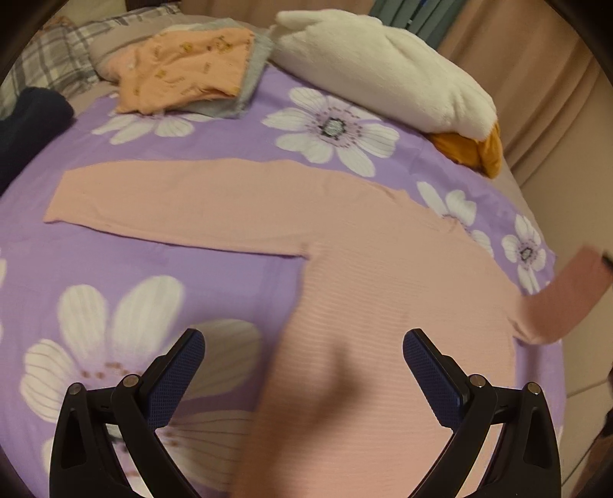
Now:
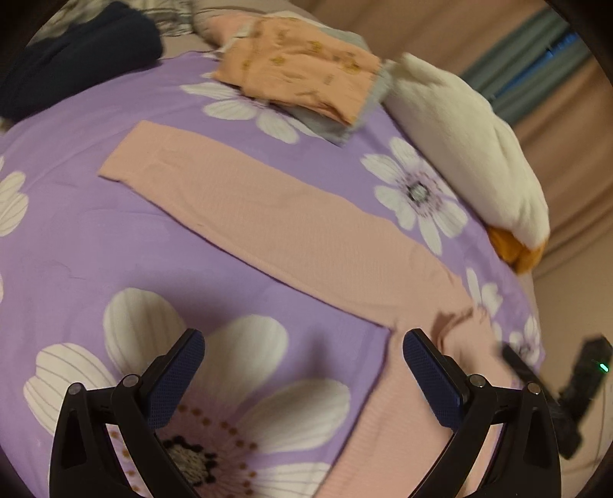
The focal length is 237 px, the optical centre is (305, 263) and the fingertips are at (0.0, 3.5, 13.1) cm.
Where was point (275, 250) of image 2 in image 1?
[168, 221]
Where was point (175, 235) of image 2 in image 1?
[94, 240]
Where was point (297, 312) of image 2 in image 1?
[189, 265]
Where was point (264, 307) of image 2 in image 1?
[160, 269]
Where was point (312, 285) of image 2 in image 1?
[202, 239]
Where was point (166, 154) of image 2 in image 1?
[84, 187]
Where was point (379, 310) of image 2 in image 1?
[282, 241]
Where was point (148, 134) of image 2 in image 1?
[71, 179]
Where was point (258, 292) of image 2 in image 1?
[156, 259]
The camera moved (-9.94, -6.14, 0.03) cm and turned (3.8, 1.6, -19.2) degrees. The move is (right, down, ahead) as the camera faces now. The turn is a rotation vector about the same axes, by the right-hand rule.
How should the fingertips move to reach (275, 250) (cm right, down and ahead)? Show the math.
In image 1: (168, 221)
Lens distortion: too large to triangulate
Estimated depth ≈ 20.6 cm
Right of the camera = (x − centre x) × depth / focal length = (275 − 305) × 20.6 / 237 = -2.6 cm
Down from the camera = (y − centre y) × depth / focal length = (250 − 263) × 20.6 / 237 = -1.1 cm
Offset = (right, down, depth) − fingertips = (-2.6, -1.1, 20.6) − (0.0, 3.5, 13.1) = (-2.6, -4.6, 7.5) cm
Would closing now pinch that exact spot? no
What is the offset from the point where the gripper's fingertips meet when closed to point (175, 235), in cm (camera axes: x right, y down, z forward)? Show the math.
In image 1: (94, 240)
Lens distortion: too large to triangulate
Estimated depth ≈ 16.6 cm
Right of the camera ≈ -10.3 cm
Down from the camera ≈ -2.2 cm
Offset = (right, down, depth) − fingertips = (-10.3, -2.2, 16.6) − (0.0, 3.5, 13.1) = (-10.3, -5.7, 3.5) cm
Would closing now pinch that exact spot? no
